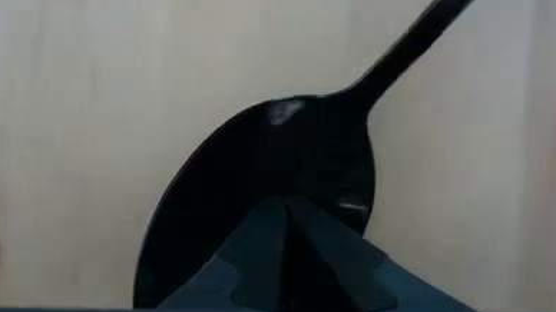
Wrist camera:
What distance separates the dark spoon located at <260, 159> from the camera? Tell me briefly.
Roughly 4.2 inches.
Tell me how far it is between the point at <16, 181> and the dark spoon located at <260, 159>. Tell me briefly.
Just about 2.4 inches.
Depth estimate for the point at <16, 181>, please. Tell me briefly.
About 4.2 inches.
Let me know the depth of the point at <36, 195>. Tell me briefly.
Roughly 4.2 inches.
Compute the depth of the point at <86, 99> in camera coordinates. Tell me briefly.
Roughly 4.3 inches.
